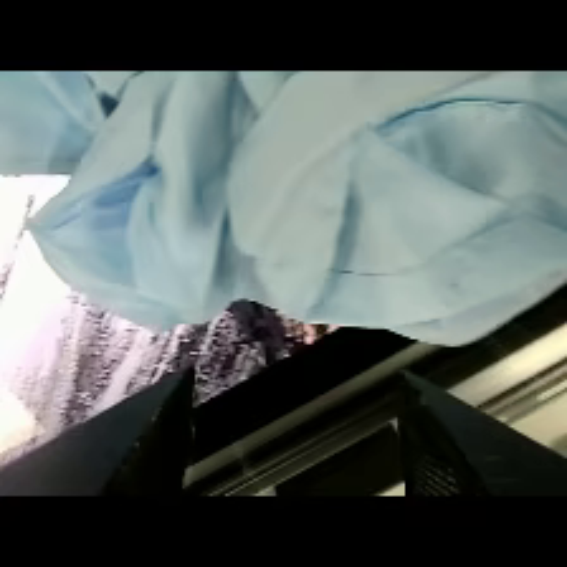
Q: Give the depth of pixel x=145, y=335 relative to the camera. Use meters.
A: 0.368 m.
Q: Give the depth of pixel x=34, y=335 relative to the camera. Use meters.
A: 0.357 m.
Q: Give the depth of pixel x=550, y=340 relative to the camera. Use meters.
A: 0.419 m.
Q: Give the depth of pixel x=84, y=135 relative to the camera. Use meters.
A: 0.309 m.
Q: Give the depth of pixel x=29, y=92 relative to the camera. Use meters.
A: 0.292 m.
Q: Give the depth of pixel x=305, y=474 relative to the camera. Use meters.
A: 0.419 m.
